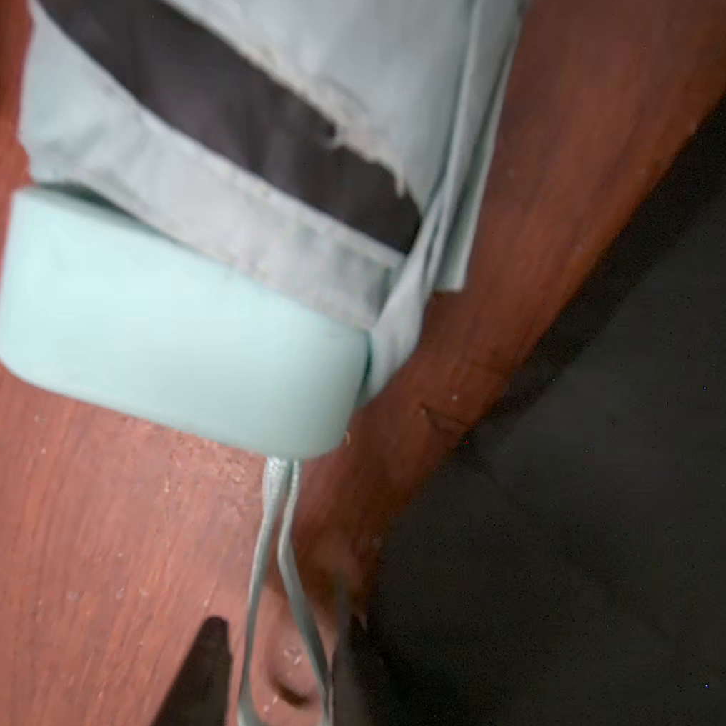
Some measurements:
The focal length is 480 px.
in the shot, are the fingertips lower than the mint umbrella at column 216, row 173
Yes
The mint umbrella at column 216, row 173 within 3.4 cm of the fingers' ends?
No
